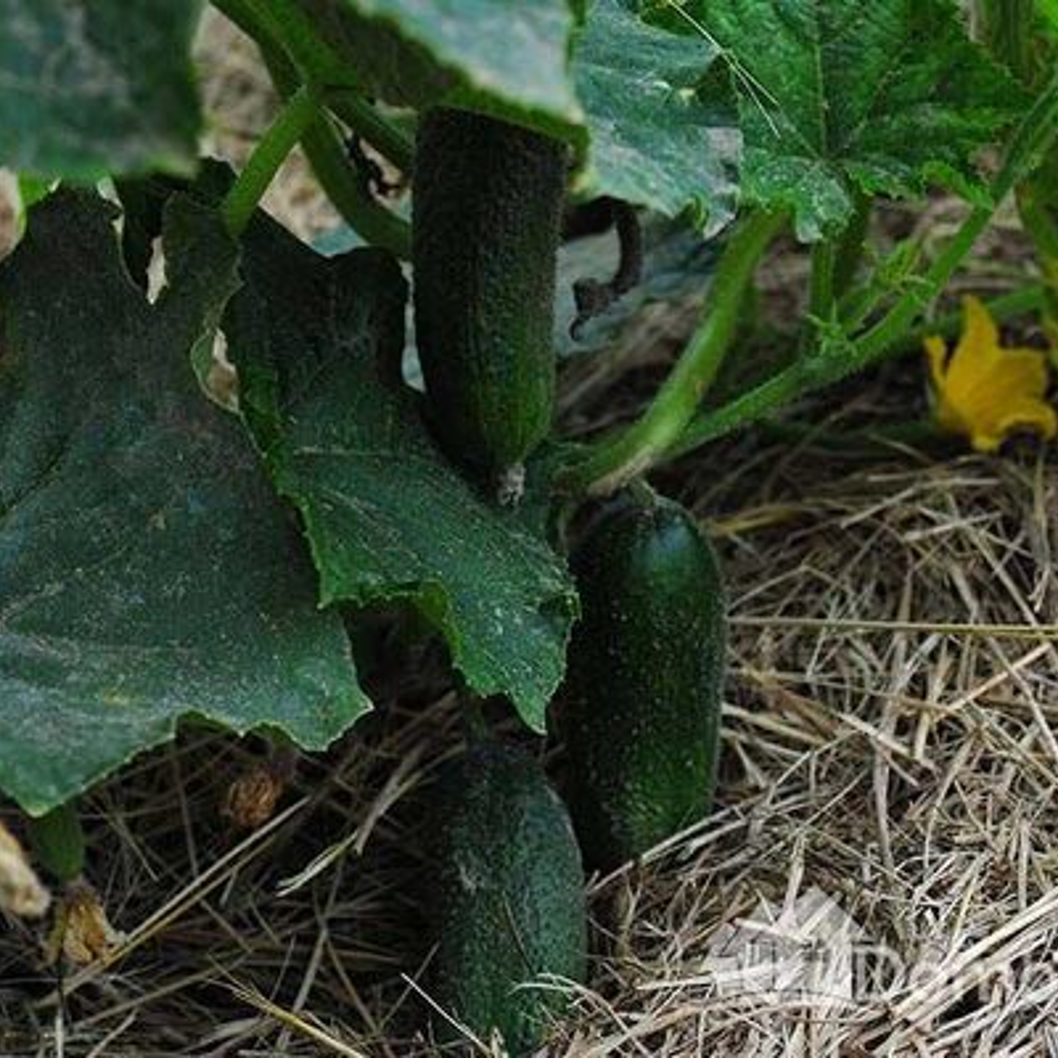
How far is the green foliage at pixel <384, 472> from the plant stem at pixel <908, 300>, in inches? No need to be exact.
7 inches
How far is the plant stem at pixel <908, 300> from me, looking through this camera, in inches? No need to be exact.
37 inches
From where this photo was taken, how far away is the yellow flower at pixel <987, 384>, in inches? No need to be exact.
42 inches
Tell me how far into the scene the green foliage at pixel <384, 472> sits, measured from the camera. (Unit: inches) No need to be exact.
34 inches
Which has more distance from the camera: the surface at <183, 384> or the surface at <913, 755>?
the surface at <913, 755>
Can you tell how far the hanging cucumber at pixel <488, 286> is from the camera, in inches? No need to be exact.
34 inches
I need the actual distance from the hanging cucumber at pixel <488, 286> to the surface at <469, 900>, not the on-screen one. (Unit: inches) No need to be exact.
7 inches
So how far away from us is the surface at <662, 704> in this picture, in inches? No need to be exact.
36 inches
